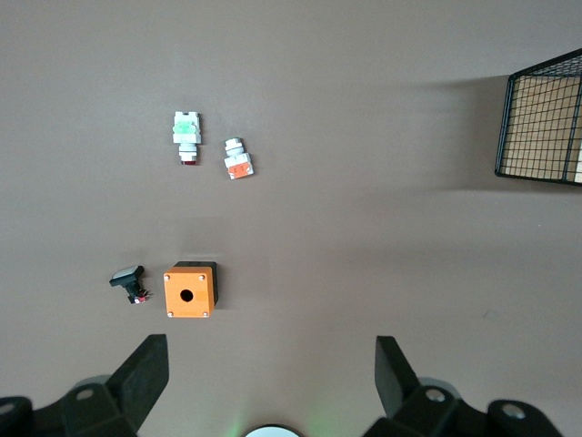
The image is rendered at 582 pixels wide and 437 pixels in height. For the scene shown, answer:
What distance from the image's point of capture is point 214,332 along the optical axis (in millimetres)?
655

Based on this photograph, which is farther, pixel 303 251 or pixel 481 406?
pixel 481 406

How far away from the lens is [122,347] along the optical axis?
668mm

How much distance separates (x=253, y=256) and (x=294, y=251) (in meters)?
0.073

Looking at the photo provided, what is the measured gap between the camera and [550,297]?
2.027ft

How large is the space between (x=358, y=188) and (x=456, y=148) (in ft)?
0.560

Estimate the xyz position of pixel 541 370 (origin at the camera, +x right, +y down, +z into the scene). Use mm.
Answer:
(459, 275, 647)

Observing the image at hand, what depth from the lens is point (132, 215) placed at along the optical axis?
615mm

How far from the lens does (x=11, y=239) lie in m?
0.630

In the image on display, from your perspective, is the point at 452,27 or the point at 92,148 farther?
the point at 92,148

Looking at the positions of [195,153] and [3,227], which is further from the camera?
[3,227]

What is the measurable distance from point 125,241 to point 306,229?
0.323m

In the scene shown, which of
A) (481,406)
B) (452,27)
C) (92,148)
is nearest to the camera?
(452,27)

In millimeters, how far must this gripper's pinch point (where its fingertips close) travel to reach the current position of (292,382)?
563

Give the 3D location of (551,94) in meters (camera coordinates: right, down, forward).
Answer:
(0.373, -0.186, 0.506)

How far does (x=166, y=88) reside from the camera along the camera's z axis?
569mm

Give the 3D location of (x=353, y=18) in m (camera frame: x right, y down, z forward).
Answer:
(0.091, -0.314, 0.539)

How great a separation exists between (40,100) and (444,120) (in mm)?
664

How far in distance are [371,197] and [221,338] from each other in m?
0.376

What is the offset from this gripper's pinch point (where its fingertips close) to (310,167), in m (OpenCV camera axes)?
(0.038, -0.153, 0.423)

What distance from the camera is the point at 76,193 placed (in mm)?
609

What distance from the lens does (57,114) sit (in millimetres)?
583

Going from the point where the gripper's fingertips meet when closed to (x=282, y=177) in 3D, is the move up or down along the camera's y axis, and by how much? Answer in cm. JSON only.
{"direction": "up", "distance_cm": 13.7}

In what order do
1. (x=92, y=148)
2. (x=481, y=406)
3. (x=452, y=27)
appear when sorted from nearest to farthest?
(x=452, y=27) → (x=92, y=148) → (x=481, y=406)

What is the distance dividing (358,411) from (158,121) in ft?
2.113

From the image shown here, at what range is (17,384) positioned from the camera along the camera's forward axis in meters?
0.691

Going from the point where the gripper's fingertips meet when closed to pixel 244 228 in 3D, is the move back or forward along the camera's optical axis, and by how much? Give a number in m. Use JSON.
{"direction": "forward", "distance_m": 0.448}
